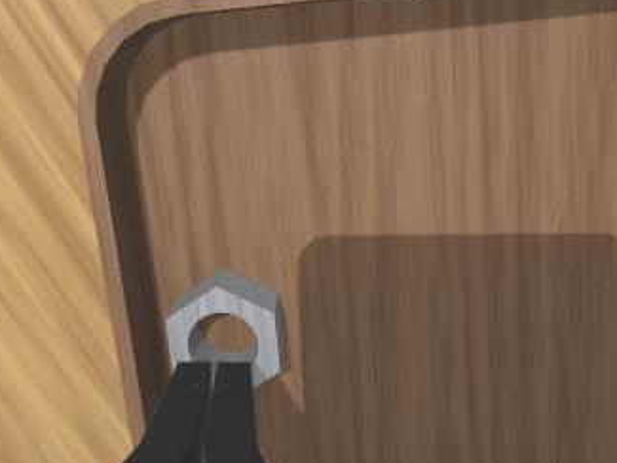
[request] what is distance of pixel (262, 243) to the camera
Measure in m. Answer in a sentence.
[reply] Pixel (262, 243) sits about 0.131 meters away.
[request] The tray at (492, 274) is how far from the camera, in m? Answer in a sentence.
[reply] The tray at (492, 274) sits about 0.132 meters away.
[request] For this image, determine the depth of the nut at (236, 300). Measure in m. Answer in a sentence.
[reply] The nut at (236, 300) sits about 0.123 meters away.
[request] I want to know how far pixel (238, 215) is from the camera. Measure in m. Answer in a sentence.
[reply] It's about 0.130 meters away.
